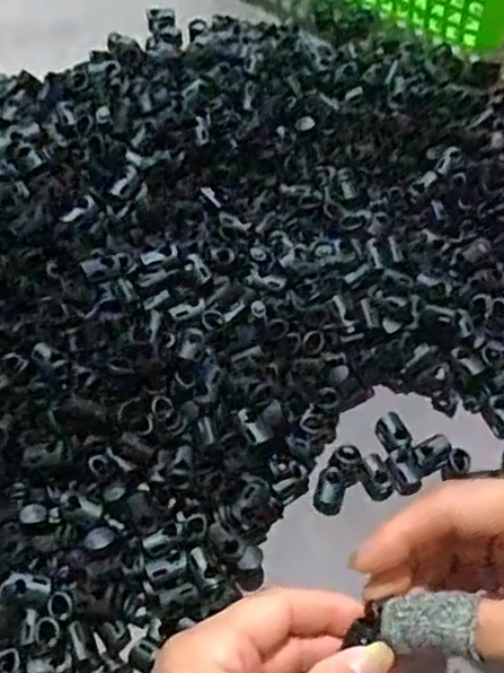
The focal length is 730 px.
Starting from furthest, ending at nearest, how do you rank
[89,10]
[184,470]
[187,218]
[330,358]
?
[89,10]
[187,218]
[330,358]
[184,470]

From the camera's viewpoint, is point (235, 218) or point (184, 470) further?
point (235, 218)

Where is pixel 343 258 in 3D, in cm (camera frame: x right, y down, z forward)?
(5.3, -4.4, 42.2)

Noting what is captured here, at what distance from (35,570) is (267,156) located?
0.878ft

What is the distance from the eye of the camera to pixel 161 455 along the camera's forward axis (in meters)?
0.342

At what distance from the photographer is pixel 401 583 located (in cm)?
28.1

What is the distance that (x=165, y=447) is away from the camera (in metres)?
0.341

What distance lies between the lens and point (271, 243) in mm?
434

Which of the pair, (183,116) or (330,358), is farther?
(183,116)

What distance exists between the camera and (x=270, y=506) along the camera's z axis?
348 millimetres

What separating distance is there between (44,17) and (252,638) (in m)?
0.466

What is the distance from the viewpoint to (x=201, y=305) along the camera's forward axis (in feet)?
1.240

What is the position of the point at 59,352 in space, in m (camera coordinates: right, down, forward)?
(-0.091, 0.009, 0.346)

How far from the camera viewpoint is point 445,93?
0.455m

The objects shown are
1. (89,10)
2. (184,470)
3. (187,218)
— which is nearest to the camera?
(184,470)

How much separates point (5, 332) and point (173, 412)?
0.087 m

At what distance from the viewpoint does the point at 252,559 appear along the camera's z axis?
0.332 m

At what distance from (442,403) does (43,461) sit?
20.8 centimetres

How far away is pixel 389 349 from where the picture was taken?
1.277ft

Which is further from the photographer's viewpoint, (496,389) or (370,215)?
(370,215)

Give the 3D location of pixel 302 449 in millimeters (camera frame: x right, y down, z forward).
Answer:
(26, 57, 359)

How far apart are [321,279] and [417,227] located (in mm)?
68

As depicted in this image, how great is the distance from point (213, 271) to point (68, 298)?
0.271 feet
